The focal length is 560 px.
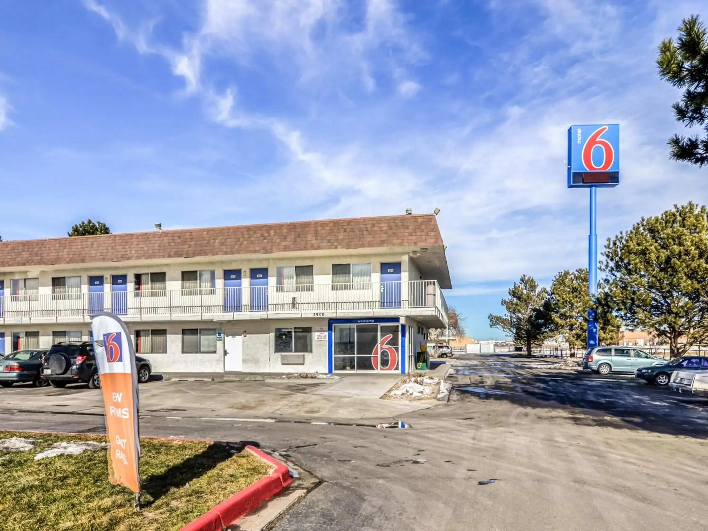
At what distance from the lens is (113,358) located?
18.5 feet

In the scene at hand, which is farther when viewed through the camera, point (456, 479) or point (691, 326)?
point (691, 326)

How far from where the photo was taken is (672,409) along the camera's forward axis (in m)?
15.5

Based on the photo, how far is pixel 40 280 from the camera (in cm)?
2943

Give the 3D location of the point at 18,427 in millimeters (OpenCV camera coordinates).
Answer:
(-6730, 3240, 11117)

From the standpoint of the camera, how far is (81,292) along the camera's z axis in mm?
28779

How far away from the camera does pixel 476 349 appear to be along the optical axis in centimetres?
7804

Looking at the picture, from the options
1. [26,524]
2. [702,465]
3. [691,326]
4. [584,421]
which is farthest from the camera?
[691,326]

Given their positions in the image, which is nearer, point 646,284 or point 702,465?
point 702,465

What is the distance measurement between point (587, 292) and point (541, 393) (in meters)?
24.3

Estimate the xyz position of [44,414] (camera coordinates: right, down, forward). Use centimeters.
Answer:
(-752, 362, 1347)

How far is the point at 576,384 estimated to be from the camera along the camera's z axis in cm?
2305

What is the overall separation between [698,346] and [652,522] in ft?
114

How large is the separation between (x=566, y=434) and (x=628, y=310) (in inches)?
1085

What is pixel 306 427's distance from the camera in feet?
38.7

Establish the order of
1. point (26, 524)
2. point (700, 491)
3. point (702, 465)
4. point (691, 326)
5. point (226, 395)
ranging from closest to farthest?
point (26, 524), point (700, 491), point (702, 465), point (226, 395), point (691, 326)

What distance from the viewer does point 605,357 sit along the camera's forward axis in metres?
30.1

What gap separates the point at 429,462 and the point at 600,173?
3915 centimetres

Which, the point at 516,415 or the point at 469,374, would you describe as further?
the point at 469,374

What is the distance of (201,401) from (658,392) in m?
16.1

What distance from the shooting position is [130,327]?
2804 centimetres

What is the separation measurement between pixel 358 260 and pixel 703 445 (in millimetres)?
16985

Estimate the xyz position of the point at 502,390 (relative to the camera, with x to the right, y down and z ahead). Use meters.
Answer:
(5.30, 4.46, 19.78)
